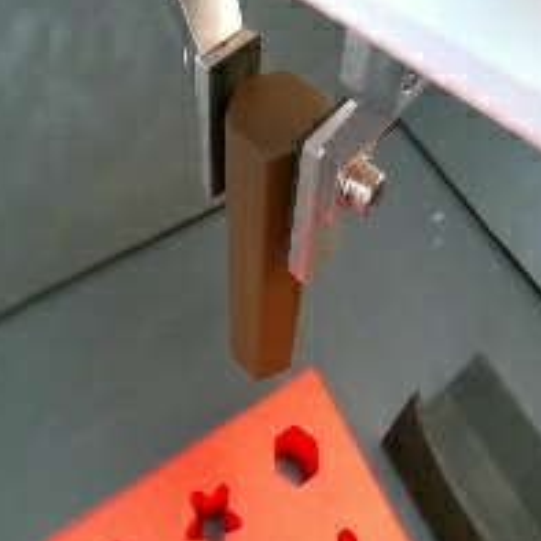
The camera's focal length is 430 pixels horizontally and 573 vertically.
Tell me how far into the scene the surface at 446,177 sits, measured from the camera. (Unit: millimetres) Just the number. 548
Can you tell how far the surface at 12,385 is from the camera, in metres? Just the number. 0.369
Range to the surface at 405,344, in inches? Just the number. 17.1
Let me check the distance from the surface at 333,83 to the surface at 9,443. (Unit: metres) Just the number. 0.442
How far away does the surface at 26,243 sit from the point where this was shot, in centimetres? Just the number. 39.6
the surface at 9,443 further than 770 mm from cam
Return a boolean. false
